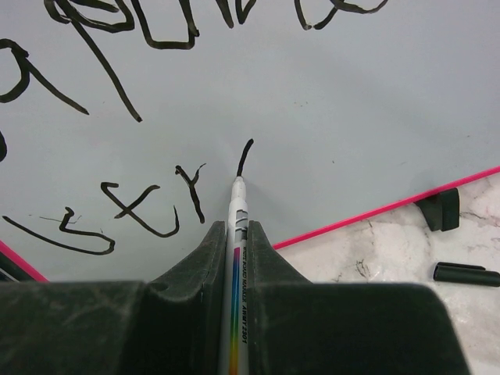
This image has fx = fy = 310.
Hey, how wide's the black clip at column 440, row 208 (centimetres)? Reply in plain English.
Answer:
Somewhere near 2.6 centimeters.
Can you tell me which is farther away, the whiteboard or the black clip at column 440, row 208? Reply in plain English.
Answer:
The black clip is more distant.
